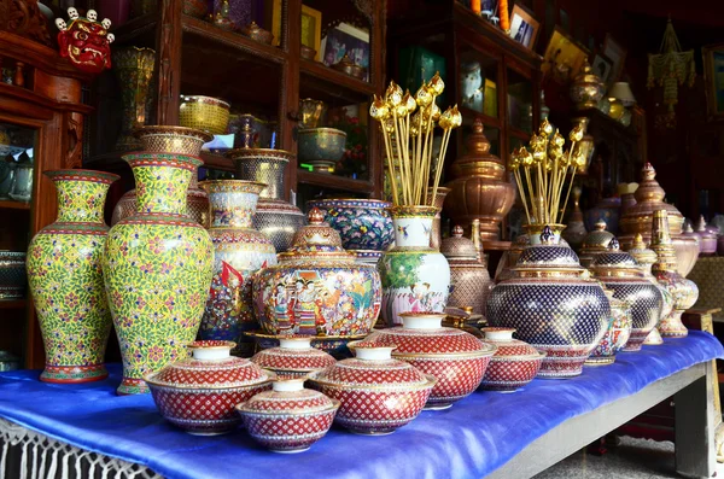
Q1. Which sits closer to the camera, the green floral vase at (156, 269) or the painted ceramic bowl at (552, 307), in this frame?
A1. The green floral vase

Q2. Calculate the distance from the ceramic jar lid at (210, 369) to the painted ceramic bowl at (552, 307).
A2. 0.7 meters

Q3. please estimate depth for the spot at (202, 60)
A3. 2.2 meters

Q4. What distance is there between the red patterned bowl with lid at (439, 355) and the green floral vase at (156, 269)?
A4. 0.4 meters

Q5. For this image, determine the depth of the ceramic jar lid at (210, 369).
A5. 1.2 meters

